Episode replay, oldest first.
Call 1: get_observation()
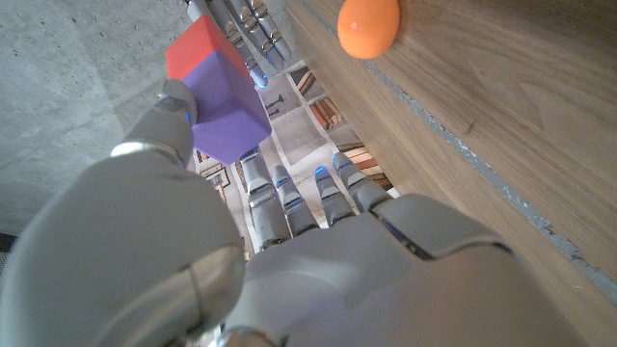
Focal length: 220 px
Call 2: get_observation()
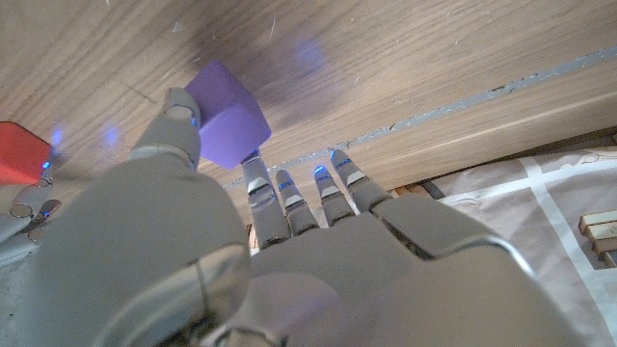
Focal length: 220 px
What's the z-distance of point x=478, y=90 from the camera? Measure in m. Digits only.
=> 0.230
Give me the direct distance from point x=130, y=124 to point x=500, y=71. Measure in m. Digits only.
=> 0.368
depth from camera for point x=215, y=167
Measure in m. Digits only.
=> 0.307
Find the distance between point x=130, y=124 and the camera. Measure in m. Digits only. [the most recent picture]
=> 0.216
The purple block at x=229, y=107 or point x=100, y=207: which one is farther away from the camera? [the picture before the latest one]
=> purple block at x=229, y=107
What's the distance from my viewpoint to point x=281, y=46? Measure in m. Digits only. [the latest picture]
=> 0.161
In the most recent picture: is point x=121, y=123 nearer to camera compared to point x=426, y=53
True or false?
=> False
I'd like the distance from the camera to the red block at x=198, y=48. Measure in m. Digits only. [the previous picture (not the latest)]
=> 0.135
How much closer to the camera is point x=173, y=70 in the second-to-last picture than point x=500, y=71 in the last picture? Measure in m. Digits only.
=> 0.073
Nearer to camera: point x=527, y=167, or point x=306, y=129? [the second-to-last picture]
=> point x=527, y=167
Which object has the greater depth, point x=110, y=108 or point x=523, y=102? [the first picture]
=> point x=110, y=108
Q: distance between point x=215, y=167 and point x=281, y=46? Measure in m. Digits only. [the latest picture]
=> 0.197
